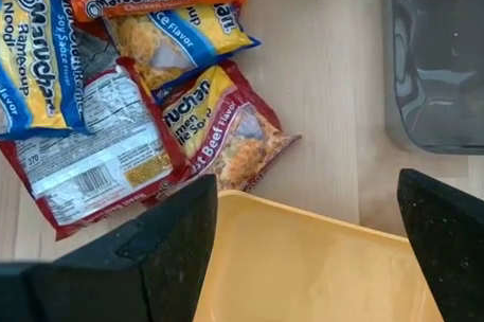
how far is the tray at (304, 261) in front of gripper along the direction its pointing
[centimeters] about 14.2 centimeters
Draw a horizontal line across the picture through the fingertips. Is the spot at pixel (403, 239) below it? yes
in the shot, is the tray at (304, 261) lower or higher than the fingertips lower
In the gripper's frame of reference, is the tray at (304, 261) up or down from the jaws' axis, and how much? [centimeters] 14.9 centimeters down
